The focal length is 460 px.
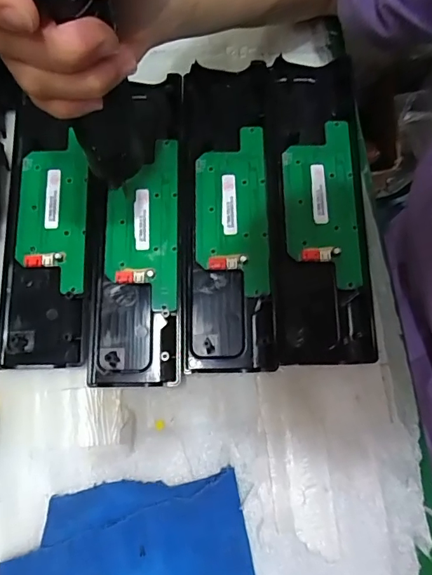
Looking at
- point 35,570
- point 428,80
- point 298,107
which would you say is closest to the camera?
point 35,570

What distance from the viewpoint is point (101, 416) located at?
0.335 m

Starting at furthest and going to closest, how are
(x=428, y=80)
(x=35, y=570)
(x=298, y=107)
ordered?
(x=428, y=80) > (x=298, y=107) > (x=35, y=570)

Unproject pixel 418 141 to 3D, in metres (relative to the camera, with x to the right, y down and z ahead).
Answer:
(0.500, -0.360, 1.138)

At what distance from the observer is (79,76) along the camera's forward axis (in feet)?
0.627

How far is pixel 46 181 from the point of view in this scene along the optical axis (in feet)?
1.200

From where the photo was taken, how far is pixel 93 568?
30.4 cm

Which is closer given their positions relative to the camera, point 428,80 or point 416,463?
point 416,463

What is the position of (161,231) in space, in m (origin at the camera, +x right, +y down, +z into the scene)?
(-0.042, -0.043, 0.354)

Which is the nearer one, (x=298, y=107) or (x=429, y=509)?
(x=429, y=509)

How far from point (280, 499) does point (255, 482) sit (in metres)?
0.020

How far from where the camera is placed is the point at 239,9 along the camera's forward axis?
296 mm

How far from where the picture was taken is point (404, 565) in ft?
1.014

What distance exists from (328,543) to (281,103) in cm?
33.0

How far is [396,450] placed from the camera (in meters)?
0.325

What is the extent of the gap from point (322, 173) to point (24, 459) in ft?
1.005

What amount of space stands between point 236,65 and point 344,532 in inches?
14.47

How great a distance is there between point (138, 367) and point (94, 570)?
0.441 ft

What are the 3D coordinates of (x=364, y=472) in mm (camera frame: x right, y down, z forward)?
(103, 128, 321)

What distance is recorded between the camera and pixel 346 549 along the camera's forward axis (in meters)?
0.309

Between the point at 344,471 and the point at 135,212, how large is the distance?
0.792 ft

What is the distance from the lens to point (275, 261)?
1.131ft

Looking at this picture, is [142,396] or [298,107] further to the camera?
[298,107]
